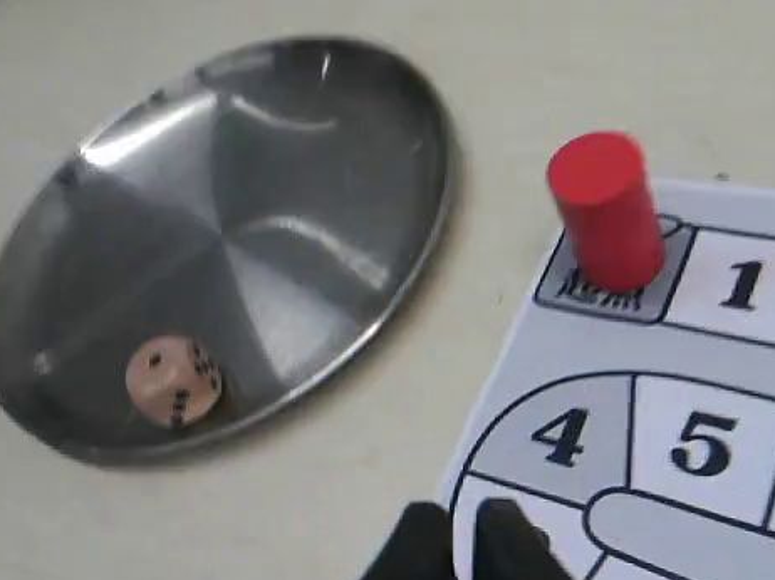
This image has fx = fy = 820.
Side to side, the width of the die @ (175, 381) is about 3.8 cm.
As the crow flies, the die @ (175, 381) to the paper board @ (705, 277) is 21.4 cm.
